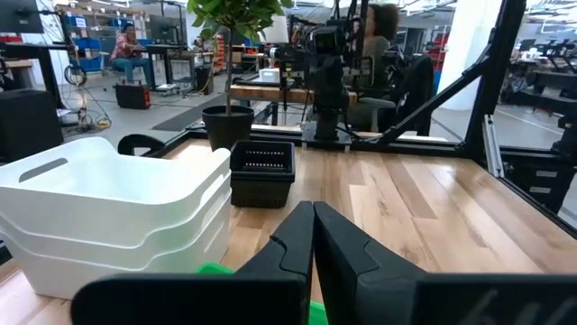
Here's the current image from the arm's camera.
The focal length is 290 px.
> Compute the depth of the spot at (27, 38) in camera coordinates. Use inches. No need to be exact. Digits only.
130
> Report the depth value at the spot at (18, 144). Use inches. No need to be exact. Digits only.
99
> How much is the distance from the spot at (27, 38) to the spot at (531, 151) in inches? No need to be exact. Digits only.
183
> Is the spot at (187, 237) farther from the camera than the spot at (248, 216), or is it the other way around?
spot at (248, 216)
